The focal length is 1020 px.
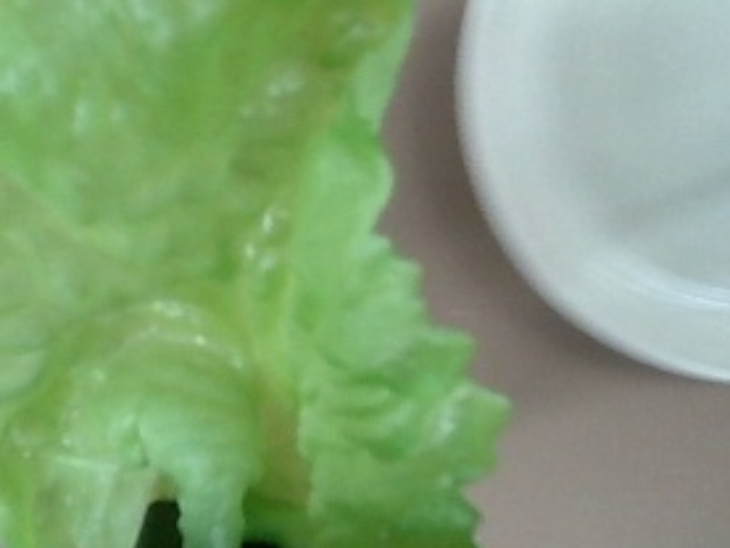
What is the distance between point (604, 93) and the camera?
33.4cm

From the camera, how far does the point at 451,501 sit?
0.157 meters

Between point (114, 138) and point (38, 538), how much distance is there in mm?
65

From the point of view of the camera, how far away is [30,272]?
151mm

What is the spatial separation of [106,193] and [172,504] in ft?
0.161

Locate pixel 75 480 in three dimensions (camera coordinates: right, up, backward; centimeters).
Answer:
(-4.5, -3.2, -15.8)

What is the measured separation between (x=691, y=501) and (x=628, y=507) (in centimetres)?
2.3

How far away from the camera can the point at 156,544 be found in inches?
5.69

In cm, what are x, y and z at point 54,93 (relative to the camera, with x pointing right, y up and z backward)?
(-4.5, 2.6, -14.3)

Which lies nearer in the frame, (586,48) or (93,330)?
(93,330)

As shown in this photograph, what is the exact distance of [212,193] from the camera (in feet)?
0.482

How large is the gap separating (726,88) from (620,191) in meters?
0.046

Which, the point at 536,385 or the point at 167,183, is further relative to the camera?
the point at 536,385

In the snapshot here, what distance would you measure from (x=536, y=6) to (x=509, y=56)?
0.058 ft

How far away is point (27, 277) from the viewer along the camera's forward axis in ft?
0.495

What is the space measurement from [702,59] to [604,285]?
81 millimetres

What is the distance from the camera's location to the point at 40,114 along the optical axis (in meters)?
0.144

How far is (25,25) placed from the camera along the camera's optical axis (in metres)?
0.144

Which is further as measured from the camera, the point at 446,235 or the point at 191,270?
the point at 446,235

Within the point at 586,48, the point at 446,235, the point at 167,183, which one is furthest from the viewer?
the point at 446,235

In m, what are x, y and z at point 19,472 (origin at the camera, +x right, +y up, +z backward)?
(-0.054, -0.031, -0.158)

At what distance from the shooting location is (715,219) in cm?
34.8

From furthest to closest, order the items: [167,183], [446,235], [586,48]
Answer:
[446,235] → [586,48] → [167,183]
